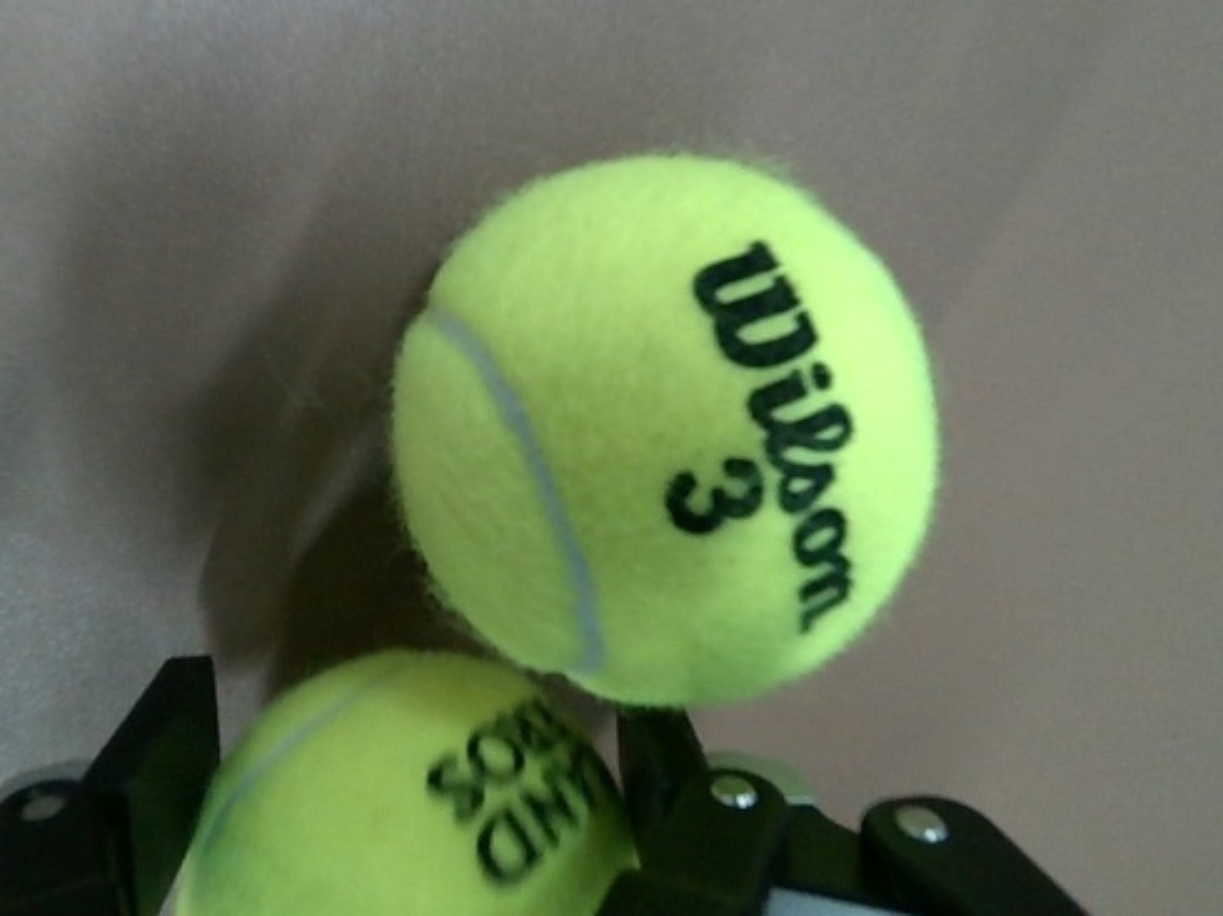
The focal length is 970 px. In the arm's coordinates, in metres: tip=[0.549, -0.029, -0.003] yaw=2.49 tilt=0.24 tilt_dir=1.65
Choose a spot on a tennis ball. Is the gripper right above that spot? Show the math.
Tennis ball: pixel (665, 438)
Going straight down, the gripper lands at: (413, 677)
Offset right in the picture ~ 0.021 m
Offset up in the picture ~ 0.068 m
Picture right, in the arm's axes = (cos(yaw), sin(yaw)) = (cos(2.49), sin(2.49)) = (-0.795, 0.606)
Picture up, in the arm's axes = (-sin(yaw), cos(yaw)) = (-0.606, -0.795)
Move = offset right * picture right + offset up * picture up = 0.021 * (-0.795, 0.606) + 0.068 * (-0.606, -0.795) = (-0.058, -0.041) m
Goal = tip + move = (0.549, -0.029) + (-0.058, -0.041) = (0.491, -0.070) m
Distance to move = sqrt((-0.058)**2 + (-0.041)**2) = 0.071 m
Lined up (within 0.02 m)? 0.071 >= 0.02, so no
